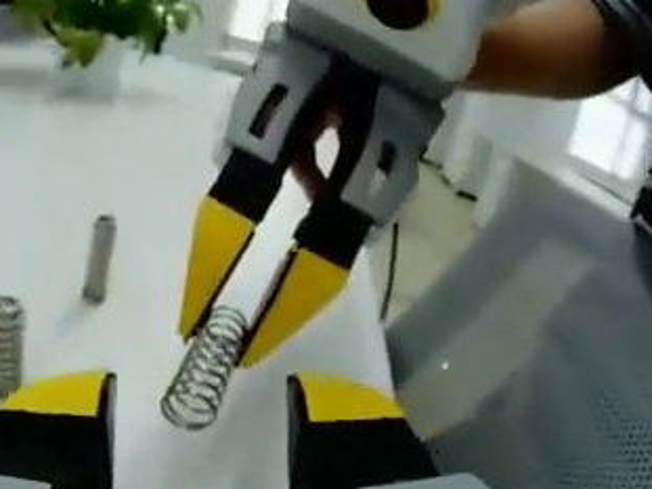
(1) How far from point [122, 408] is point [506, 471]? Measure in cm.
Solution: Best guess: 21.6 centimeters.
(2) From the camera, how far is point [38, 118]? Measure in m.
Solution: 0.523 meters.
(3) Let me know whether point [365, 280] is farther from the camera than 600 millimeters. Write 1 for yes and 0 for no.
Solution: 0
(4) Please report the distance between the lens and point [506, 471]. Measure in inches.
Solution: About 8.8 inches from the camera.
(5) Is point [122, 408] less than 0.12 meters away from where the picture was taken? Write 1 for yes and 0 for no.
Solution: 0
